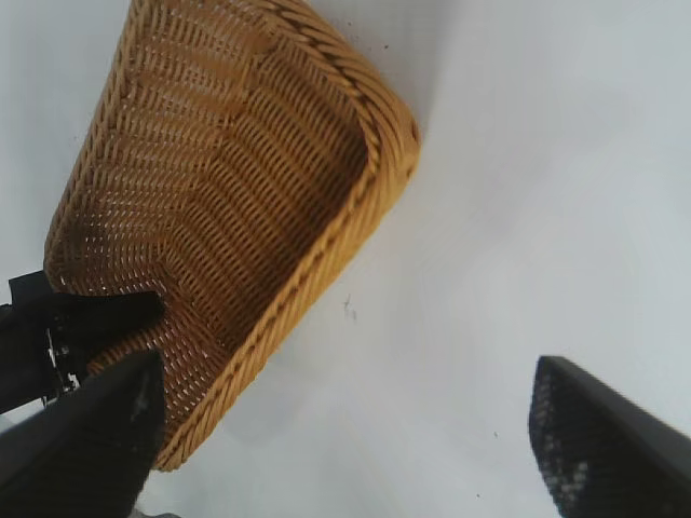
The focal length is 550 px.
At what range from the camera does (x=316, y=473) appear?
382 mm

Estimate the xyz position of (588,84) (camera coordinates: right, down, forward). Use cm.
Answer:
(11.0, -7.8, 25.4)

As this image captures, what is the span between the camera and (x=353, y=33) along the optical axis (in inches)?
12.44

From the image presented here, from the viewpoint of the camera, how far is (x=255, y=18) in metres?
0.32

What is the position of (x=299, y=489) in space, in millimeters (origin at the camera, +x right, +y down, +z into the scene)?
(-36, 170, 396)

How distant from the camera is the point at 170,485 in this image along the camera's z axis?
0.49 metres

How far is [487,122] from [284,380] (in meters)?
0.22

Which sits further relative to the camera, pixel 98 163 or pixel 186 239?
pixel 186 239

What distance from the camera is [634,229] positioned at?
25.1 cm

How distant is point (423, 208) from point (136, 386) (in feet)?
0.73

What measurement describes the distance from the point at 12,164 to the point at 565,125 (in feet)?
1.74

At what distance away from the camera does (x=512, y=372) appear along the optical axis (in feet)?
0.95

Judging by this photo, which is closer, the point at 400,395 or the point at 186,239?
the point at 400,395

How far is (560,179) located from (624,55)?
0.06 meters

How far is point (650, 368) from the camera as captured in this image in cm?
25.6

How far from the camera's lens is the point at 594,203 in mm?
259

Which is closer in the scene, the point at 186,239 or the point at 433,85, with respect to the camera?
the point at 433,85

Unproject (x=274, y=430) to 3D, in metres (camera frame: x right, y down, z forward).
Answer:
(-0.055, 0.128, 0.398)

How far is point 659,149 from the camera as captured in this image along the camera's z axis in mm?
243

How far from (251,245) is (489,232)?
165 mm

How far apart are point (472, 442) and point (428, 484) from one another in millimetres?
44
